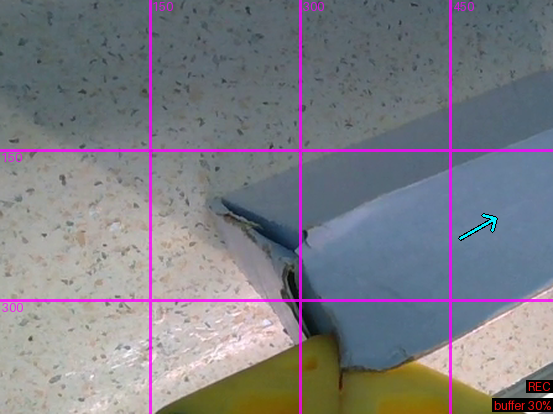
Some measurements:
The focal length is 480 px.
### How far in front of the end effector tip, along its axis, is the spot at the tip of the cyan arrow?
Roughly 0.8in ahead of the tips.

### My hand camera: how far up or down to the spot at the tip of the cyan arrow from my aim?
You need 0.9in up.

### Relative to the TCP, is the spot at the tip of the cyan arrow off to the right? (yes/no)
Yes.

